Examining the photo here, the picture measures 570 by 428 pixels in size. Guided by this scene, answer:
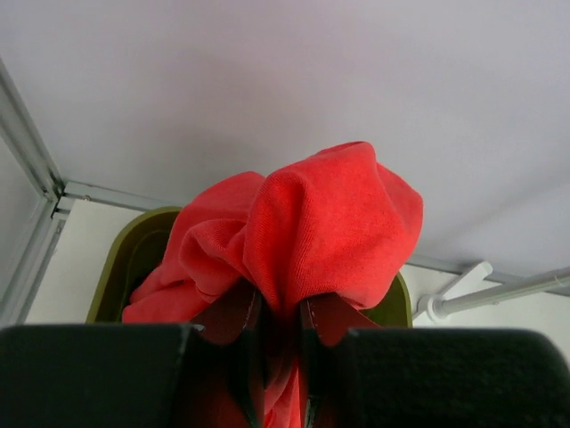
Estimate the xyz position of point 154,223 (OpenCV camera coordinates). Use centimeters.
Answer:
(-16.6, 0.5, 43.6)

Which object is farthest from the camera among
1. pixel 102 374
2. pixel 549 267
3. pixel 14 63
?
pixel 549 267

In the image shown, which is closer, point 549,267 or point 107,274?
point 107,274

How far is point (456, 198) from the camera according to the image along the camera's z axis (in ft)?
1.78

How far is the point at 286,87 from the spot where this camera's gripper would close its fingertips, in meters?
0.28

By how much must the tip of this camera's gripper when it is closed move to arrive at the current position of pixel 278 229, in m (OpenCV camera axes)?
(-0.001, -0.014, -0.045)

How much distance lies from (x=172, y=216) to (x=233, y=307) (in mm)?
375

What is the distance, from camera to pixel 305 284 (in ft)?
0.32

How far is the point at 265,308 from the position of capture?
9.5cm

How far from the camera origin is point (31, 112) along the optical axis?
0.44 m

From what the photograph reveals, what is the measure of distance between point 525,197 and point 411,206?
506 mm

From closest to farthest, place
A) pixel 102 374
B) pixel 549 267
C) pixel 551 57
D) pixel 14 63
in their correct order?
pixel 102 374 < pixel 551 57 < pixel 14 63 < pixel 549 267

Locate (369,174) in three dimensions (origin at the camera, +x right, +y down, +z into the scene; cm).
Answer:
(2.8, -1.6, 12.1)

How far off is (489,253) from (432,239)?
0.14m

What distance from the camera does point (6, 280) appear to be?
51.1 centimetres

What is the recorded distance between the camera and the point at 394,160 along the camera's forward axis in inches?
18.56

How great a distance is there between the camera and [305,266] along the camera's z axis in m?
0.10

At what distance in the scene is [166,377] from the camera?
0.03 metres

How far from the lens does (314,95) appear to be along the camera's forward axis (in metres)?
0.38

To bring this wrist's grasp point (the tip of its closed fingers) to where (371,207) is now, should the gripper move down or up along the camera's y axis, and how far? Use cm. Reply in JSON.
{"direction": "up", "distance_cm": 2.1}

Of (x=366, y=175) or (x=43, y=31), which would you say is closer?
(x=366, y=175)

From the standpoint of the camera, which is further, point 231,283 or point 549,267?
point 549,267

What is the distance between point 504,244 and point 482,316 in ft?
0.52

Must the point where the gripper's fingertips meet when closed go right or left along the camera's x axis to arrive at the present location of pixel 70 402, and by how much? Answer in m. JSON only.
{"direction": "left", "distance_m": 0.017}

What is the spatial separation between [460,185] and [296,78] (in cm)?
30.1

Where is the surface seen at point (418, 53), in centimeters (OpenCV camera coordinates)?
(12.5, -15.8, 33.0)

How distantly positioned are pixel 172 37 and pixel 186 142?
156mm
